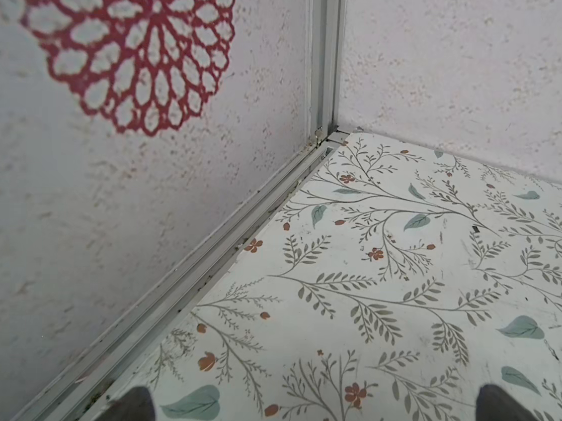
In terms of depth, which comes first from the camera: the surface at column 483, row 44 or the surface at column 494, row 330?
surface at column 494, row 330
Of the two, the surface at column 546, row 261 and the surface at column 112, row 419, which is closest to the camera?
surface at column 112, row 419
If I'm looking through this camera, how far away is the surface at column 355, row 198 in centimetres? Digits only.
33.7
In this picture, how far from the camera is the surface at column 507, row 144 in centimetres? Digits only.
38.1
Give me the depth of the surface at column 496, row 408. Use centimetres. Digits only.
7.5
